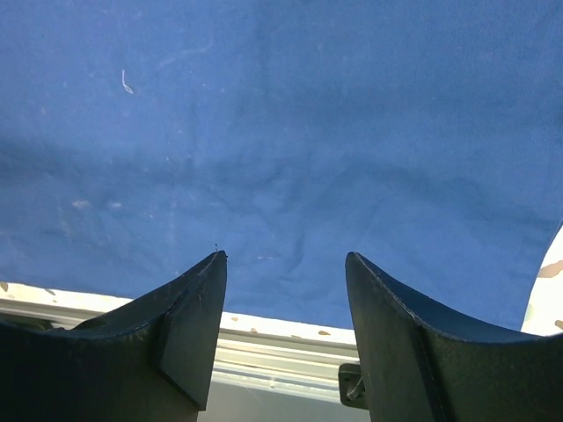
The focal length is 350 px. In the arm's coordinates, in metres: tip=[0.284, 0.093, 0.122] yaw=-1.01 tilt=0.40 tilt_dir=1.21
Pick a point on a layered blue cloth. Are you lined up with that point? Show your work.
Layered blue cloth: at (292, 134)
Spot straight below the gripper: (326, 160)
Offset right in the picture: about -0.024 m
Offset up in the picture: about 0.016 m
Picture right, in the arm's axes = (cos(yaw), sin(yaw)) = (cos(-1.01), sin(-1.01)) = (0.532, -0.847)
Picture up, in the arm's axes = (-sin(yaw), cos(yaw)) = (0.847, 0.532)
Move = offset right * picture right + offset up * picture up = -0.024 * (0.532, -0.847) + 0.016 * (0.847, 0.532) = (0.001, 0.029) m
Goal = tip + move = (0.284, 0.093) + (0.001, 0.029) = (0.285, 0.122) m
Distance to move = sqrt(0.001^2 + 0.029^2) = 0.029 m
Lined up (within 0.02 m)? 0.029 >= 0.02, so no
